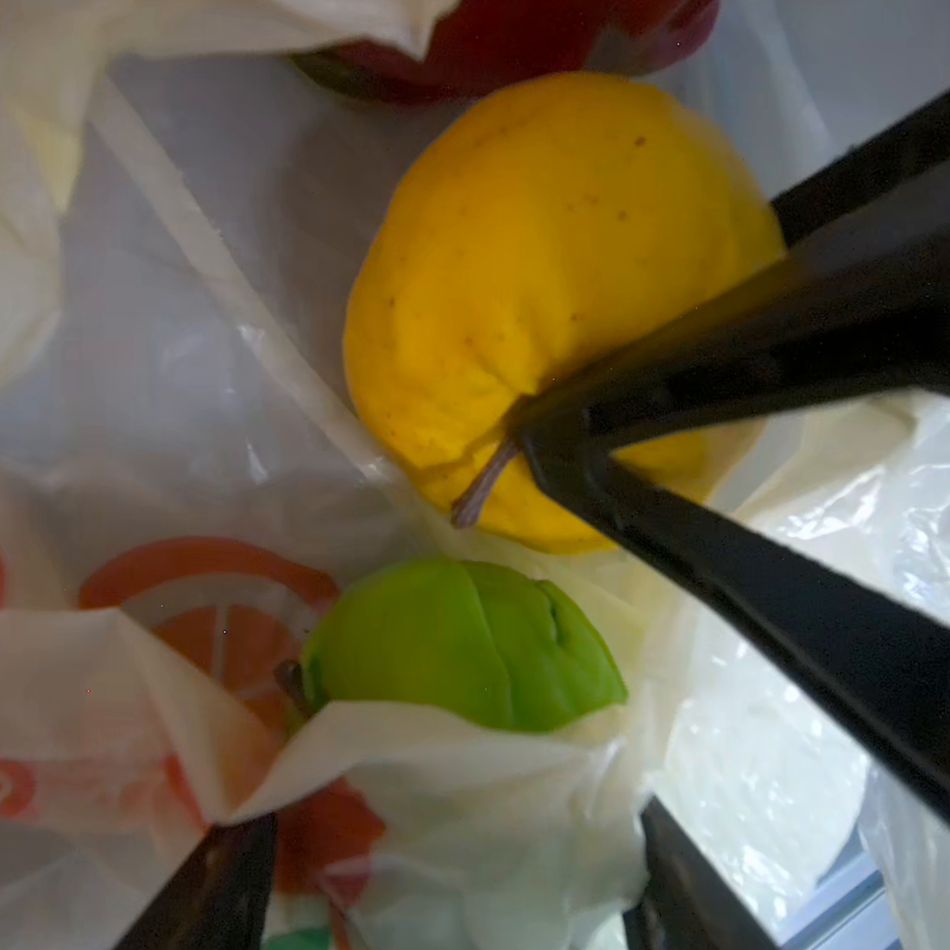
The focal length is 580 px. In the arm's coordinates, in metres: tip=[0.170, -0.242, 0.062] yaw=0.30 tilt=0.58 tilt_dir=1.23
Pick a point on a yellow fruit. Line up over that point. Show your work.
Yellow fruit: at (582, 212)
Spot straight below the gripper: (448, 817)
Error right in the picture ~ 0.014 m
Error up in the picture ~ 0.088 m
Picture right, in the arm's axes = (cos(yaw), sin(yaw)) = (cos(0.30), sin(0.30)) = (0.955, 0.296)
Picture up, in the arm's axes = (-sin(yaw), cos(yaw)) = (-0.296, 0.955)
Move = error right * picture right + error up * picture up = 0.014 * (0.955, 0.296) + 0.088 * (-0.296, 0.955) = (-0.013, 0.088) m
New position = tip + move = (0.170, -0.242) + (-0.013, 0.088) = (0.157, -0.154) m
Length of the move = sqrt((-0.013)**2 + 0.088**2) = 0.089 m
Lined up already (within 0.02 m)? 0.089 >= 0.02, so no
